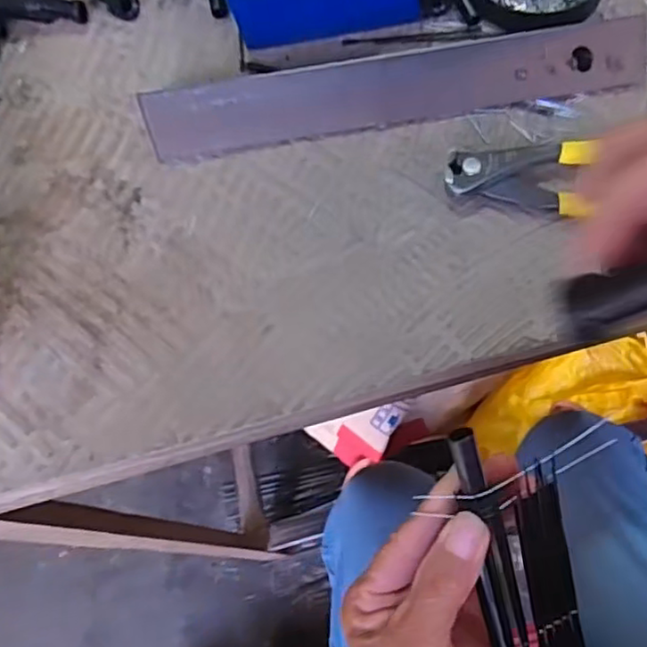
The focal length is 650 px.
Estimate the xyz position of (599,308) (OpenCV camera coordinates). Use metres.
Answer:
(0.092, -0.004, 0.201)

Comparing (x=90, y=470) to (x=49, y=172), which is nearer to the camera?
(x=90, y=470)

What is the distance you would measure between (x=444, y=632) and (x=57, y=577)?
105.6cm

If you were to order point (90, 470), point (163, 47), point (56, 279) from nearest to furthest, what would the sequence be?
point (90, 470) < point (56, 279) < point (163, 47)

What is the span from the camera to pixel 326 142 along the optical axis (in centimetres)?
39.2

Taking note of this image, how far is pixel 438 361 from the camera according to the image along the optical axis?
0.322m

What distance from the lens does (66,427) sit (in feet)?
1.169

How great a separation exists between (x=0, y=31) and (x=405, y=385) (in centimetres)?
35.1

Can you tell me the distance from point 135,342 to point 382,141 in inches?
6.97

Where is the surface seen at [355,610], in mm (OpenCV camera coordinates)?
(15, 121, 264)

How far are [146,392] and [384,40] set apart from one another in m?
0.254

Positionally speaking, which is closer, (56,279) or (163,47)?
(56,279)

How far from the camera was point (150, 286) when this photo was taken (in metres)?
0.380

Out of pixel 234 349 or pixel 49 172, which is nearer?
pixel 234 349

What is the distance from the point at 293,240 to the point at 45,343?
0.142 m

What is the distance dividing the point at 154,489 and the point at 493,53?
3.328ft

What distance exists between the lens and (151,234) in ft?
1.289

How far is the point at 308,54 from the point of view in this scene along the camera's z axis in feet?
1.383

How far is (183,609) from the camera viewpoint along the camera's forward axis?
1107 mm

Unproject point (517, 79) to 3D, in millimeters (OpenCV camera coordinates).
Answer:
(115, -139, 368)

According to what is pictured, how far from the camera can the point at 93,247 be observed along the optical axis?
1.300ft

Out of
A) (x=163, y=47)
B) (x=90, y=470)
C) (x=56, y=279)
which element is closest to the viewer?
(x=90, y=470)

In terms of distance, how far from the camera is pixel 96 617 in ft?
3.644
